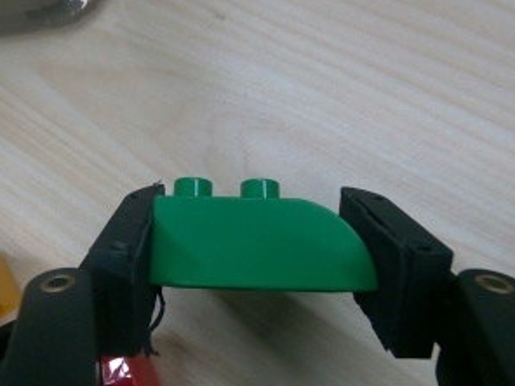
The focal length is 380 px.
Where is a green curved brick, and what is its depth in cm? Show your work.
Pixel: (258, 240)
Edge pixels: (153, 231), (356, 237)
Apparent size = √((356 - 153)² + (237 - 231)²) = 203 px
Physical size ≈ 4.4 cm
Distance = focal length × physical size / apparent size = 380 × 4.4 / 203 = 8.2 cm
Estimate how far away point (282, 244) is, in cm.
7.9
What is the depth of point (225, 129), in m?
0.14
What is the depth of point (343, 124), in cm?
13.9
